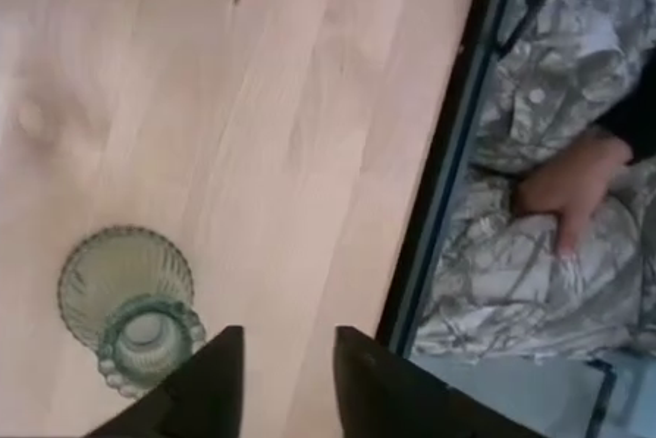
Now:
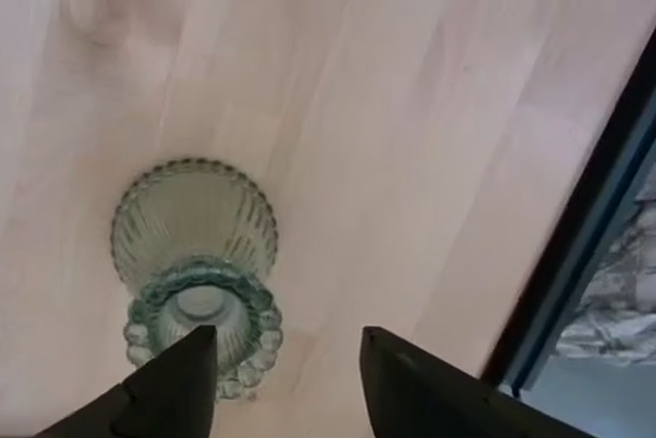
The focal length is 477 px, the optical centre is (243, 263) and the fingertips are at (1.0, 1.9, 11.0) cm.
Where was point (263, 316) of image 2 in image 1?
[193, 331]
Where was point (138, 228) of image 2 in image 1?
[85, 281]
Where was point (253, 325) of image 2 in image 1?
[185, 340]
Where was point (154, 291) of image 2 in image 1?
[114, 323]
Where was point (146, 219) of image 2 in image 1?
[91, 273]
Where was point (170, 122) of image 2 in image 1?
[102, 200]
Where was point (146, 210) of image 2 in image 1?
[90, 267]
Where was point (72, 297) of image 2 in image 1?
[25, 348]
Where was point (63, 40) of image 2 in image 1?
[15, 143]
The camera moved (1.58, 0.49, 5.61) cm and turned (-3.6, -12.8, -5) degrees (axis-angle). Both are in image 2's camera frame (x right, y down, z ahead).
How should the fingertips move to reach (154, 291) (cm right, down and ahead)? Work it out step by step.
In image 1: (114, 323)
Lens distortion: small
With the camera's turn undone = (114, 323) rotated by (3.6, 12.8, 5) degrees = (221, 285)
Parallax in x = 221 − 154 = 67 px
Pixels from centre = 221 − 243 = -22 px
Depth = (focal length × move right − pixels from centre × move ahead) / parallax = (477 × 1.58 − (-22) × 5.61) / 67 = (753.66 − (-123.42)) / 67 = 877.08 / 67 = 13.1 cm
Right of the camera = (x − centre x) × depth / focal length = (154 − 243) × 13.1 / 477 = -2.4 cm
Down from the camera = (y − centre y) × depth / focal length = (291 − 263) × 13.1 / 477 = 0.8 cm
From the fingertips = (right, down, depth) − fingertips = (-2.4, 0.8, 13.1) − (1.0, 1.9, 11.0) = (-3.4, -1.1, 2.1) cm
Between the fingers? no
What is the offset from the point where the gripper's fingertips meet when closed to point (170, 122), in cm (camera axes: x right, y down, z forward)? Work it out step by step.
In image 1: (102, 200)
Lens distortion: small
With the camera's turn undone = (102, 200) rotated by (3.6, 12.8, 5) degrees = (219, 165)
Parallax in x = 219 − 170 = 49 px
Pixels from centre = 219 − 243 = -24 px
Depth = (focal length × move right − pixels from centre × move ahead) / parallax = (477 × 1.58 − (-24) × 5.61) / 49 = (753.66 − (-134.64)) / 49 = 888.3 / 49 = 18.1 cm
Right of the camera = (x − centre x) × depth / focal length = (170 − 243) × 18.1 / 477 = -2.8 cm
Down from the camera = (y − centre y) × depth / focal length = (122 − 263) × 18.1 / 477 = -5.4 cm
From the fingertips = (right, down, depth) − fingertips = (-2.8, -5.4, 18.1) − (1.0, 1.9, 11.0) = (-3.8, -7.3, 7.1) cm
Between the fingers? no
